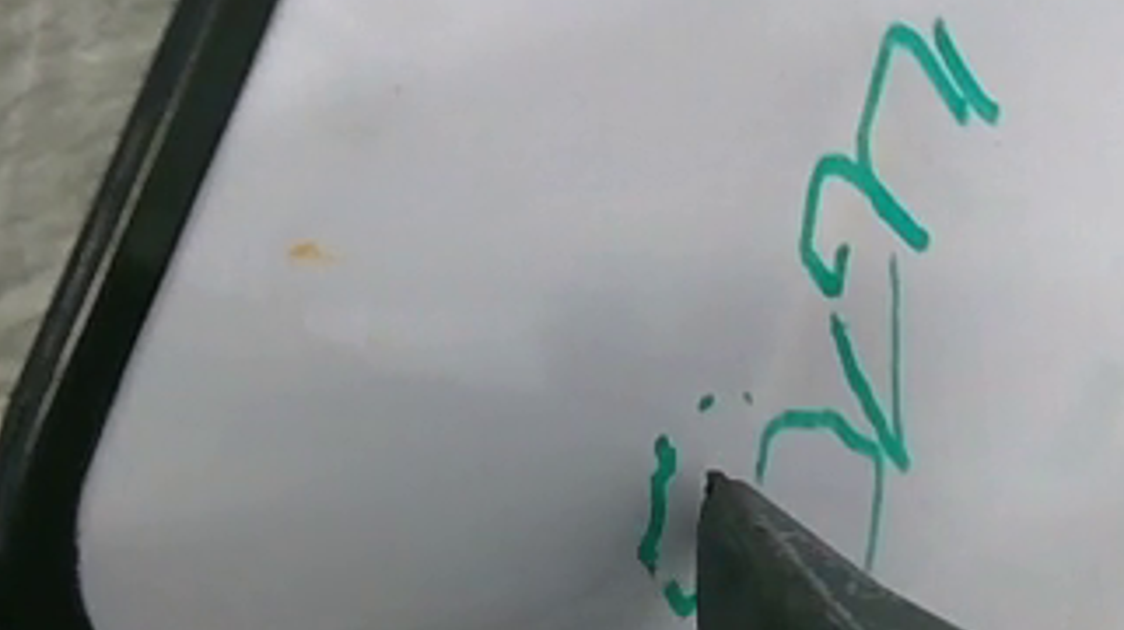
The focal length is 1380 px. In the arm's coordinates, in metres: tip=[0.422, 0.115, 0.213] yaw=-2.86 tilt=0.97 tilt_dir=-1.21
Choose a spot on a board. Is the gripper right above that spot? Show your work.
Board: pixel (880, 47)
Going straight down, the gripper lands at: (413, 507)
Offset right in the image ≈ 0.051 m
Offset up in the image ≈ 0.052 m
Image right, in the arm's axes = (cos(yaw), sin(yaw)) = (cos(-2.86), sin(-2.86)) = (-0.961, -0.278)
Image up, in the arm's axes = (-sin(yaw), cos(yaw)) = (0.278, -0.961)
Move = offset right × image right + offset up × image up = 0.051 × (-0.961, -0.278) + 0.052 × (0.278, -0.961) = (-0.035, -0.064) m
Goal = tip + move = (0.422, 0.115) + (-0.035, -0.064) = (0.387, 0.051) m
Length of the move = √((-0.035)² + (-0.064)²) = 0.073 m
Lined up (within 0.02 m)? 0.073 ≥ 0.02, so no
